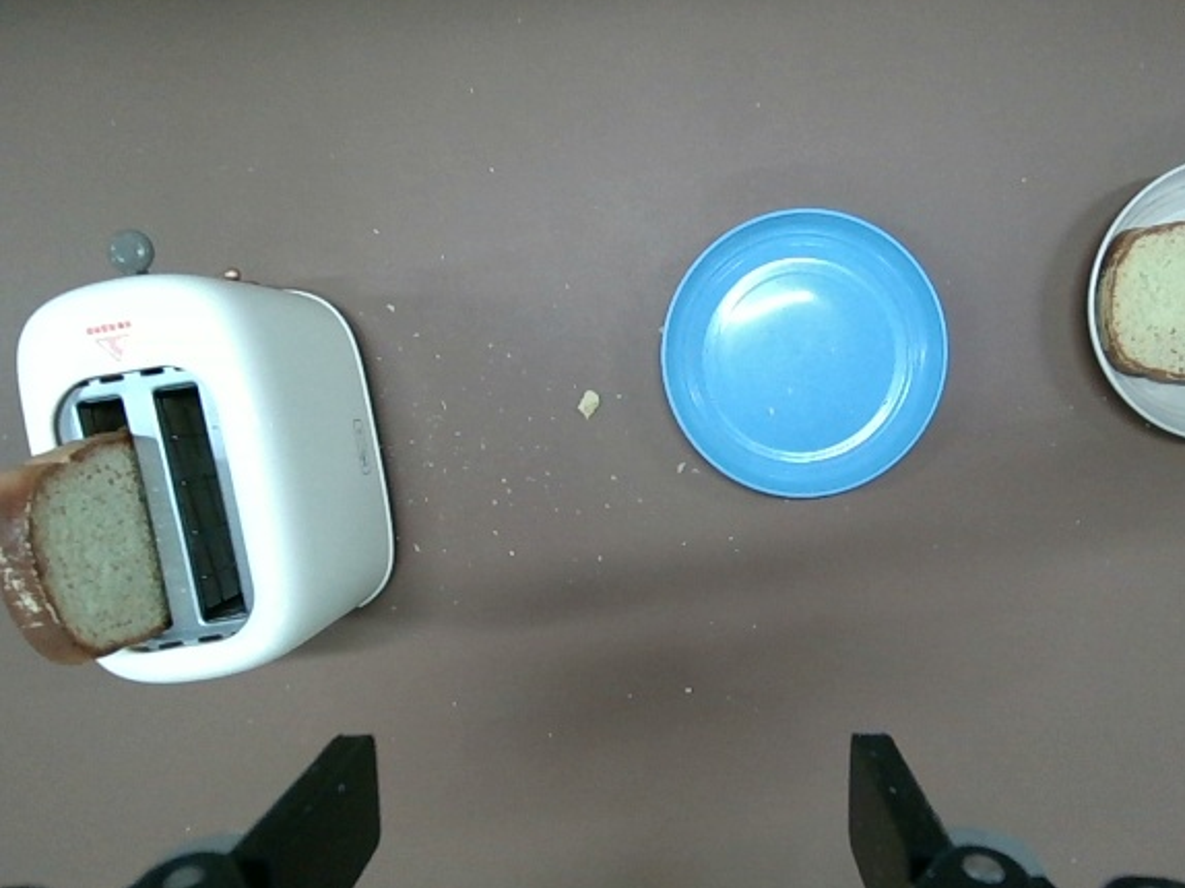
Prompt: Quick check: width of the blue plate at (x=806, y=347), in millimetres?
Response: 197 mm

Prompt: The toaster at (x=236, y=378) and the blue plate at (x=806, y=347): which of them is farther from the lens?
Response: I think the blue plate.

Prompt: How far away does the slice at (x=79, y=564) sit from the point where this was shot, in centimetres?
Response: It's 38.1 cm away.

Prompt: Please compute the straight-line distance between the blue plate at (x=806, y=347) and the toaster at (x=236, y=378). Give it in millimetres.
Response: Roughly 361 mm.

